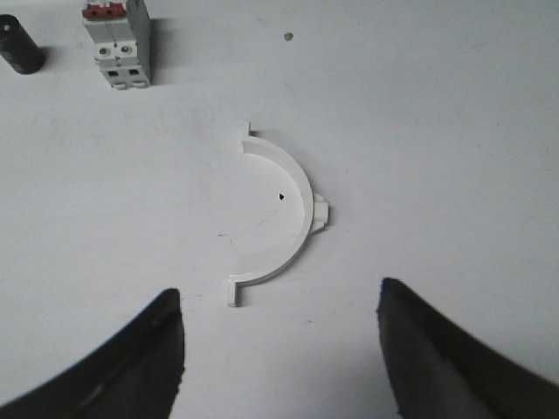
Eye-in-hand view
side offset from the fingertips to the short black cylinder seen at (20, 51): 0.227 meters to the left.
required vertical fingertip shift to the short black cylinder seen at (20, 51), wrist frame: 0.059 meters up.
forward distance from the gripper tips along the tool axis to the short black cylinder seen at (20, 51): 0.296 meters.
